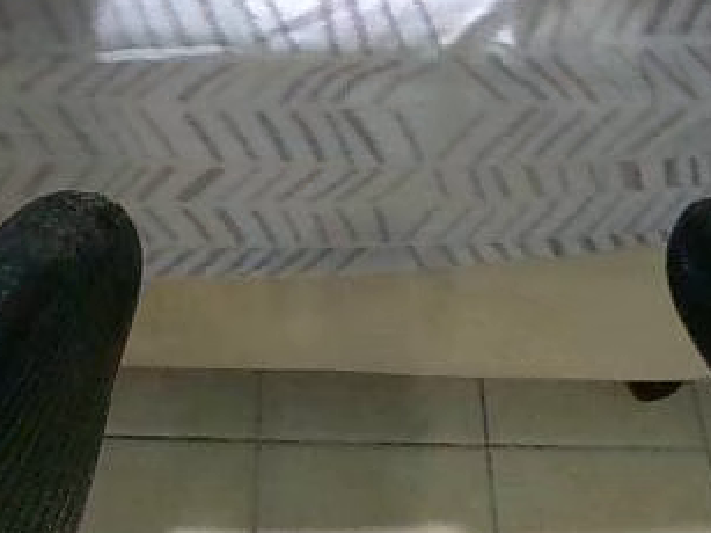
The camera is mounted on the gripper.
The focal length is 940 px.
<question>The spot at pixel (x=72, y=378) — depth? A rough figure will do. Reply in plain English.</question>
<answer>82 mm, roughly.</answer>
<question>Of the spot at pixel (x=556, y=265) and the spot at pixel (x=244, y=510), which has the smaller depth? Reply in plain English.</question>
<answer>The closer one is the spot at pixel (x=556, y=265).</answer>
<question>Estimate depth: the spot at pixel (x=211, y=110). A rough figure will do. Reply in plain English.</question>
<answer>That's 430 mm.</answer>
